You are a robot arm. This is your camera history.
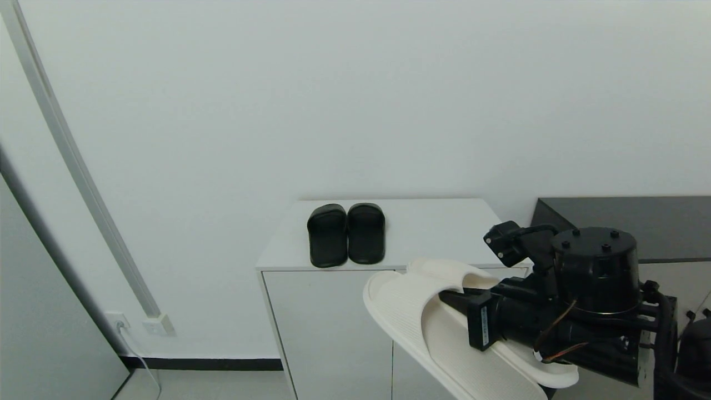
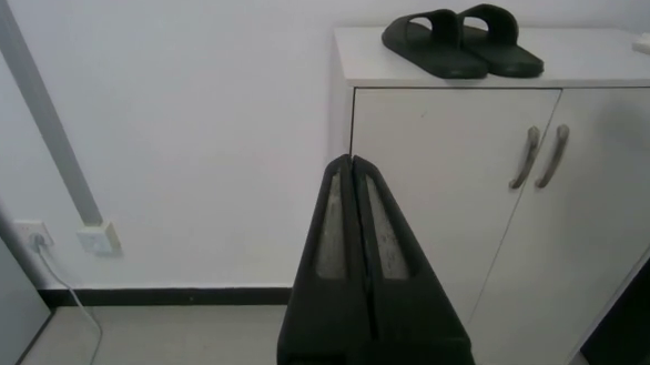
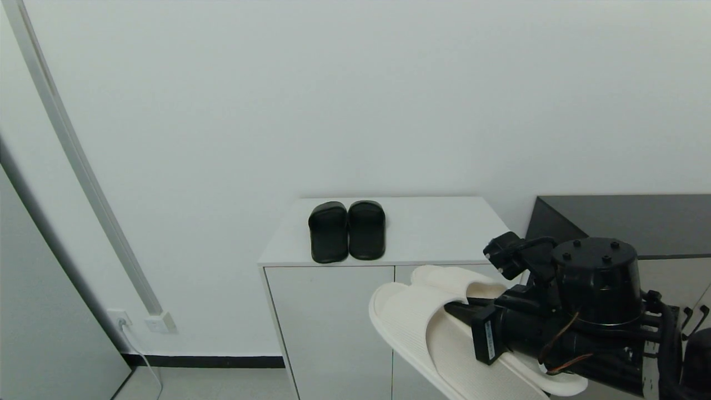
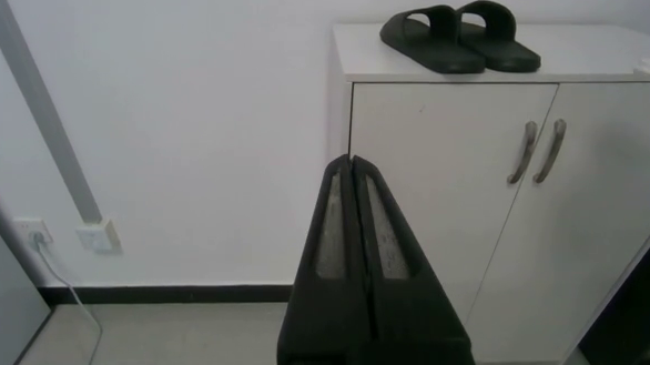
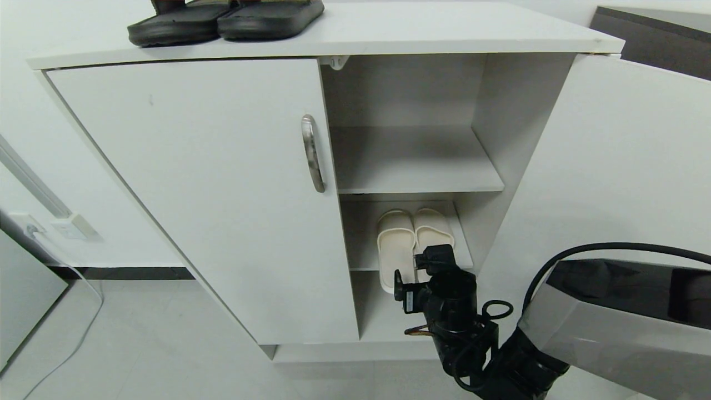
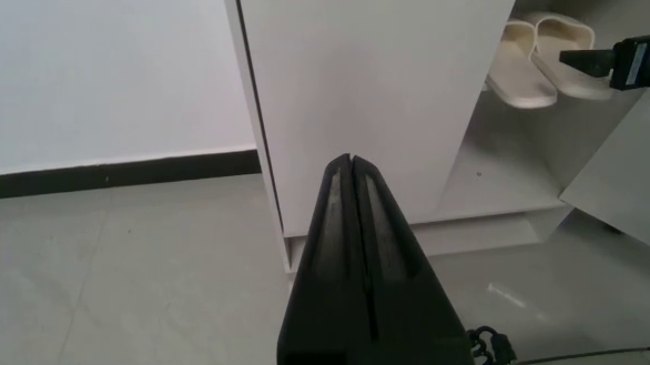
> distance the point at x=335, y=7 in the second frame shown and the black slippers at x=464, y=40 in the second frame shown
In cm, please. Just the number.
20.0
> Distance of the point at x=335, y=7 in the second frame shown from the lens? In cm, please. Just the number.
52.4
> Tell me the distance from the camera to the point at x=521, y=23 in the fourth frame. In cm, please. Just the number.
55.9
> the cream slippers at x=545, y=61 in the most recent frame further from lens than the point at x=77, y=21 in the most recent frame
no
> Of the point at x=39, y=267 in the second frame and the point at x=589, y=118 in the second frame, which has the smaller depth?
point at x=589, y=118 in the second frame
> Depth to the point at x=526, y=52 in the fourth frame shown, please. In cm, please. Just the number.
36.6
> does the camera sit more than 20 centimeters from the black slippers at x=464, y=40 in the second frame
yes
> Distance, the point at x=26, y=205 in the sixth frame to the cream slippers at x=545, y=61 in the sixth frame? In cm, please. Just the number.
82.6
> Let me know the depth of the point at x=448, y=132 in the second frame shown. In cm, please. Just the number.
37.3
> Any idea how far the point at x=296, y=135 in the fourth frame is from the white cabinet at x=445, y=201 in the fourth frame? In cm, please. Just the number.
29.5
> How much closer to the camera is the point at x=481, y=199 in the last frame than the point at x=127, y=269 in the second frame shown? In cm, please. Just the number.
28.3
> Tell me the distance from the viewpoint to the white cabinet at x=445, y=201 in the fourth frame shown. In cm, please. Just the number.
42.9
